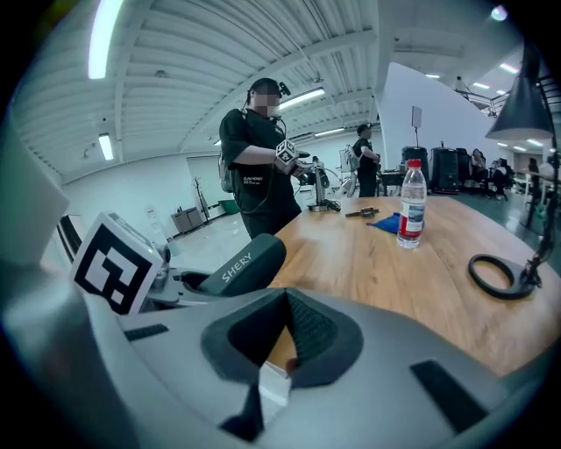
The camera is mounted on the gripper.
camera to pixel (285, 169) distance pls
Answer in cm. 62.6 cm
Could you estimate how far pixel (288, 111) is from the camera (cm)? 331.5 cm
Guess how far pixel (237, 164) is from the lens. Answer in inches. 24.8 in
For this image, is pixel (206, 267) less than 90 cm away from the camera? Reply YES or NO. NO
